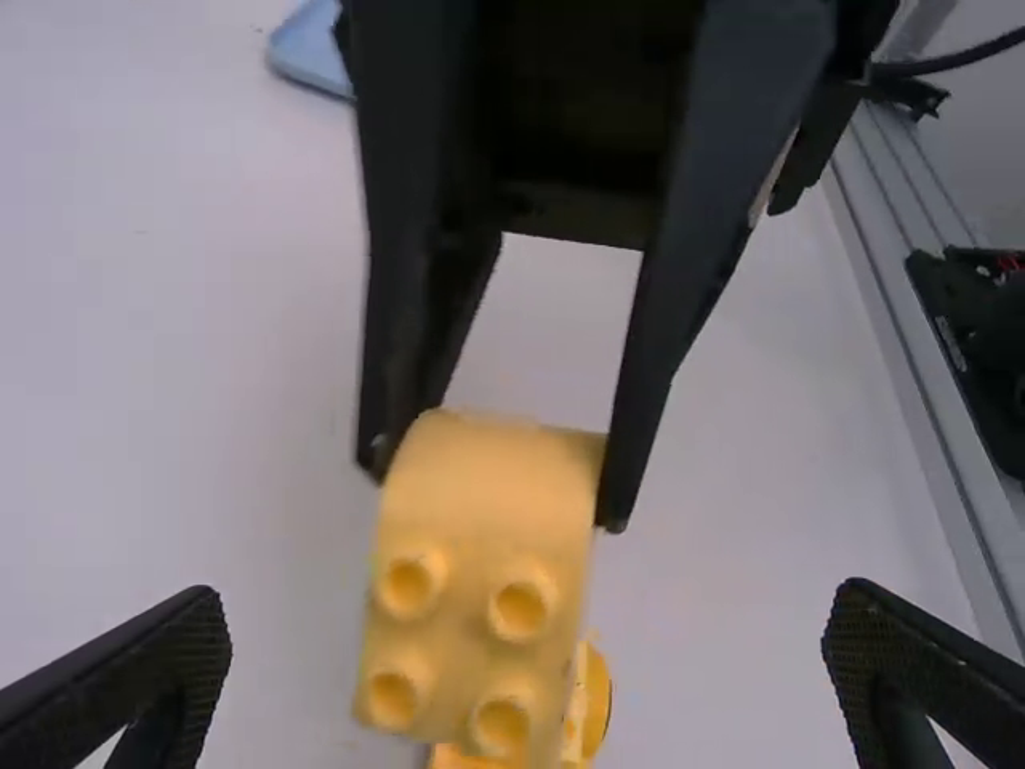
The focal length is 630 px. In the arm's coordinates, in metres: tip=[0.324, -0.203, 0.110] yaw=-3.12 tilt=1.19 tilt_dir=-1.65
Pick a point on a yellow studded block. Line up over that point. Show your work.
Yellow studded block: at (486, 521)
Spot straight below the gripper: (529, 617)
Offset right in the image ≈ -0.010 m
Offset up in the image ≈ 0.006 m
Image right, in the arm's axes = (cos(yaw), sin(yaw)) = (cos(-3.12), sin(-3.12)) = (-1.000, -0.022)
Image up, in the arm's axes = (-sin(yaw), cos(yaw)) = (0.022, -1.000)
Move = offset right × image right + offset up × image up = -0.010 × (-1.000, -0.022) + 0.006 × (0.022, -1.000) = (0.010, -0.006) m
Goal = tip + move = (0.324, -0.203) + (0.010, -0.006) = (0.334, -0.209) m
Distance to move = √(0.010² + (-0.006)²) = 0.012 m
Lined up already (within 0.02 m)? 0.012 < 0.02, so yes
